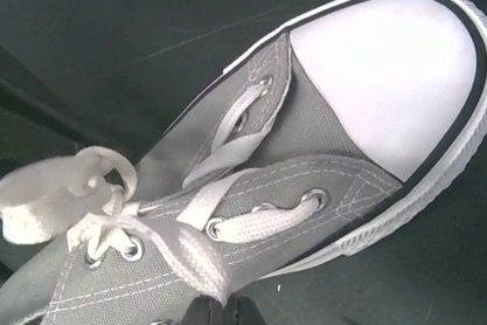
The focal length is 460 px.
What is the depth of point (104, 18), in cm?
25.5
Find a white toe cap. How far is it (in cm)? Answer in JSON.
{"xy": [390, 60], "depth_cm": 15.1}
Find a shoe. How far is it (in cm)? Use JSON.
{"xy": [353, 112], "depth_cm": 15.3}
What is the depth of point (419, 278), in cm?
17.6
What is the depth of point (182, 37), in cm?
23.3
